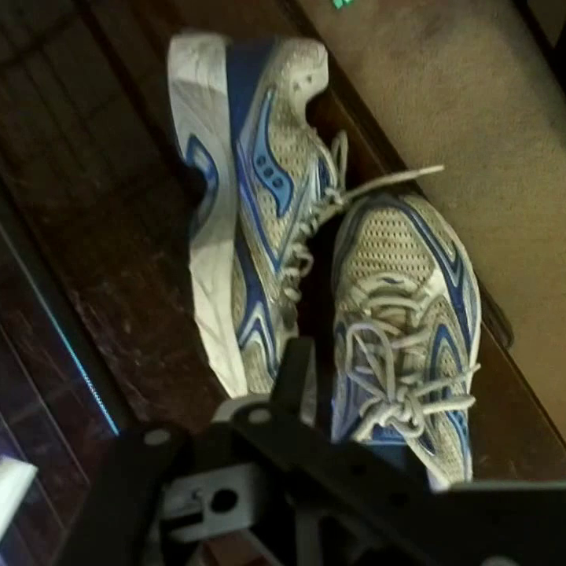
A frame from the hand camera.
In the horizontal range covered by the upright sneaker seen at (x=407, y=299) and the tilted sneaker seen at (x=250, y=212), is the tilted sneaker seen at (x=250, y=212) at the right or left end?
left

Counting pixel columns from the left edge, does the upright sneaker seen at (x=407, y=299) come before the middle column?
no

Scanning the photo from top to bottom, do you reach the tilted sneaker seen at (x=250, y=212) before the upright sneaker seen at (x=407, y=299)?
yes

